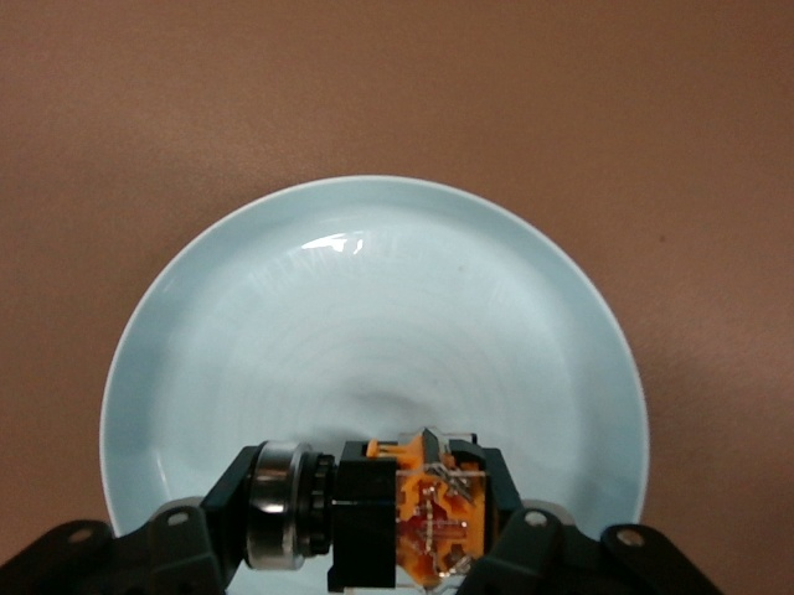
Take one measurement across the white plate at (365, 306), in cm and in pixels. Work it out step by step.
Actual size ≈ 17.3 cm
Edge pixels: (115, 353), (630, 357)
Apparent size = sqrt((630 - 115)^2 + (357 - 353)^2) = 515 px
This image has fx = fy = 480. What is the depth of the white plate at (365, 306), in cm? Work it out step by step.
Distance = focal length * actual size / apparent size = 480 * 17.3 / 515 = 16.1 cm
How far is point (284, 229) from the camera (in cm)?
16.8
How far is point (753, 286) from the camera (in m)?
0.177
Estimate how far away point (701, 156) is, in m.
0.175
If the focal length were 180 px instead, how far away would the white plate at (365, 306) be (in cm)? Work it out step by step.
Distance = focal length * actual size / apparent size = 180 * 17.3 / 515 = 6.0 cm
